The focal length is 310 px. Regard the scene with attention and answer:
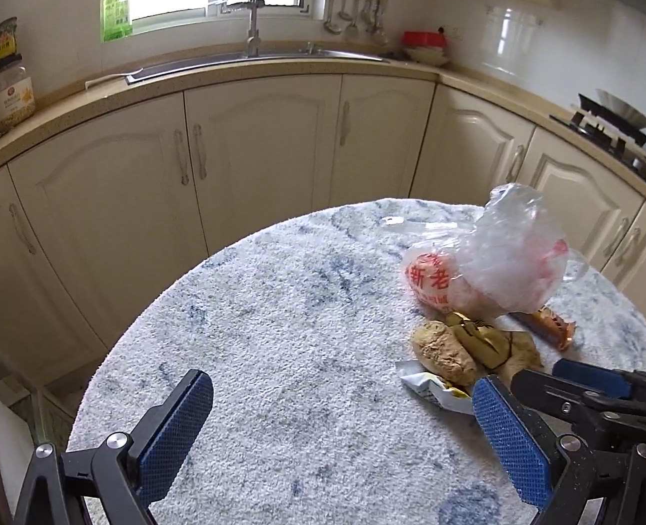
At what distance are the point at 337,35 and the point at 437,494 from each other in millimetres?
1602

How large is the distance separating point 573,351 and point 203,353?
12.45 inches

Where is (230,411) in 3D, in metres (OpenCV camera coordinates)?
(-0.059, 0.091, 0.178)

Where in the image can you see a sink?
[260, 59]

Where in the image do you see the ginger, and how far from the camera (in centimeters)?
(442,354), 19.0 centimeters

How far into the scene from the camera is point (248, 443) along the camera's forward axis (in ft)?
0.536

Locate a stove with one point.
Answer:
(610, 131)

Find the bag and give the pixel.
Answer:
(485,261)

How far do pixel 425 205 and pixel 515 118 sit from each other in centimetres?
77.7

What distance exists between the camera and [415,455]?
16.1 cm

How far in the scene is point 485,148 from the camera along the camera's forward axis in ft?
3.150

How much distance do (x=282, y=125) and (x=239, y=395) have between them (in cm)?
79.1

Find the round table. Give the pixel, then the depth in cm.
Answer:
(290,337), 22.3 cm

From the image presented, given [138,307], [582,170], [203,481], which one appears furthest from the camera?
[138,307]

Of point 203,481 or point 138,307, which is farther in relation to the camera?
point 138,307

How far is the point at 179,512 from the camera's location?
124 millimetres

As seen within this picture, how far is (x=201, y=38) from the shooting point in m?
0.914

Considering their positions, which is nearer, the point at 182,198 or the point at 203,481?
the point at 203,481

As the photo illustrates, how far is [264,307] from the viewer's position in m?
0.243

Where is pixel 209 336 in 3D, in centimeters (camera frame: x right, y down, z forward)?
(-8.3, 5.2, 21.9)

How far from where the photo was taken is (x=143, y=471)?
0.058 metres

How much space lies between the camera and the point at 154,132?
0.627m
